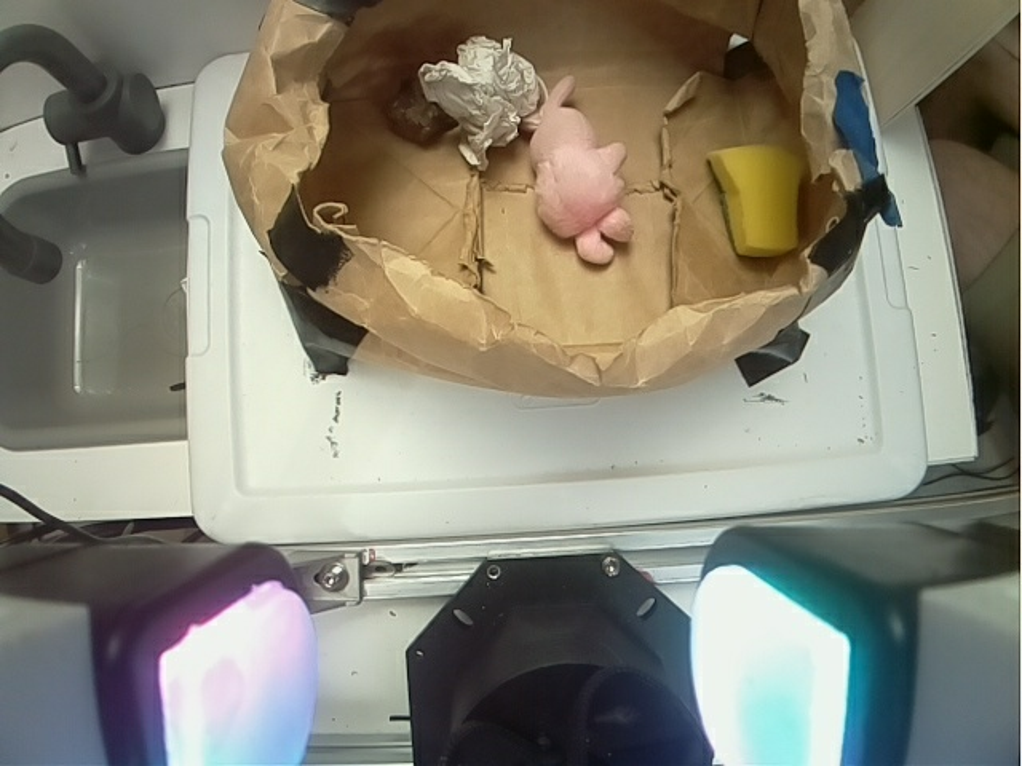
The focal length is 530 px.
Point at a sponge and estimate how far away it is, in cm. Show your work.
Position in the image: (759, 201)
Opposite edges: (754, 146), (768, 256)
Size in the image = sqrt((768 - 754)^2 + (256 - 146)^2) = 111 px
Physical size ≈ 5.9 cm
Depth = focal length * physical size / size in the image = 530 * 5.9 / 111 = 28.2 cm
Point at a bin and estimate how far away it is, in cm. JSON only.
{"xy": [527, 343], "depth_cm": 17.6}
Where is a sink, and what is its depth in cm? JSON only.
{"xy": [96, 319], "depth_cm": 33.4}
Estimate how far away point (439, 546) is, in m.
0.28
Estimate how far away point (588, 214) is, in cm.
26.4
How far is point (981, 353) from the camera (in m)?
0.28
